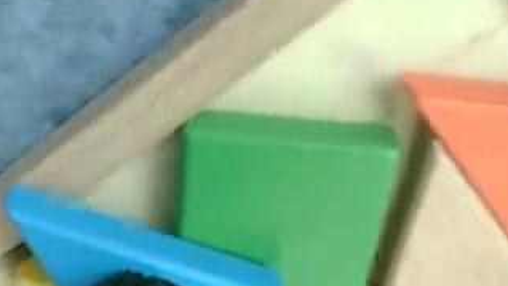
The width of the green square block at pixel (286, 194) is 3 cm.
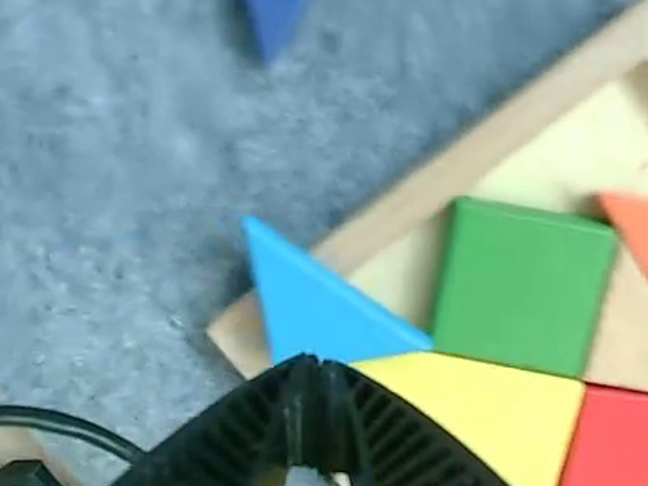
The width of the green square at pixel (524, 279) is 4 cm.
